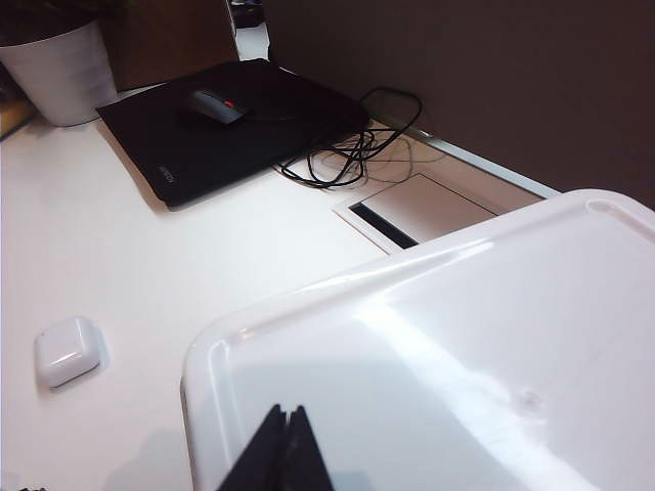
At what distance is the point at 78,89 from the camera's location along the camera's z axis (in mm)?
721

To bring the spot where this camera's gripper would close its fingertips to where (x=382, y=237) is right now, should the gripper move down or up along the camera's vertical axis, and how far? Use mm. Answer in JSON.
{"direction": "up", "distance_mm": 43}

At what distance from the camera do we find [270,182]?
53.2 cm

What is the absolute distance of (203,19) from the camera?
80.8cm

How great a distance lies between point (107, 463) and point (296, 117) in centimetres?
44.7

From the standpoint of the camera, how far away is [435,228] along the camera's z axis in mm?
430

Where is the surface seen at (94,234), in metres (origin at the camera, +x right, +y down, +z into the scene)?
(-0.254, -0.010, 0.498)

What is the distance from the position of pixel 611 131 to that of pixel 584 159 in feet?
0.11

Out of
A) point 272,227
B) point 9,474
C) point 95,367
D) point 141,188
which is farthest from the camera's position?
point 141,188

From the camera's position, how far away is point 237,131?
59.5 cm

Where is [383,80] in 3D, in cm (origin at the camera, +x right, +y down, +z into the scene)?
(5.9, -19.3, 55.1)

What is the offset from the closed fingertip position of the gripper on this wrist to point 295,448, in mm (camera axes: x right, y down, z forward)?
(2, 1, -8)

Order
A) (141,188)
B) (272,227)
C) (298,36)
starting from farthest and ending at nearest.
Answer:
(298,36) > (141,188) > (272,227)

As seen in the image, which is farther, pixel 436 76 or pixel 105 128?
pixel 105 128

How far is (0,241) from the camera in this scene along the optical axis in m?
0.51

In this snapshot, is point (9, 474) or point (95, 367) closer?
point (9, 474)

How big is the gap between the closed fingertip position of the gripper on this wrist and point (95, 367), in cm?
31.9

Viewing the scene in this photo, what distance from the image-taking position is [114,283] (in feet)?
1.42

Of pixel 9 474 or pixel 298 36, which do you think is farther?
pixel 298 36

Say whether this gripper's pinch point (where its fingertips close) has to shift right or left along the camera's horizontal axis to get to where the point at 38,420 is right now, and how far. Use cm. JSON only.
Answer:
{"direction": "left", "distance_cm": 19.8}

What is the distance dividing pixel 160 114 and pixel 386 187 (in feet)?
1.23

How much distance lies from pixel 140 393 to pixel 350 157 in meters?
0.34

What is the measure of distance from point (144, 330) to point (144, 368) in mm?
39

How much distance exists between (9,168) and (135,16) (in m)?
0.32

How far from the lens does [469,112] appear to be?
456 millimetres

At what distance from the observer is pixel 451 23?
422 millimetres

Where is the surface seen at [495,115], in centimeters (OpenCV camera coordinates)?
(15.0, -11.9, 43.0)
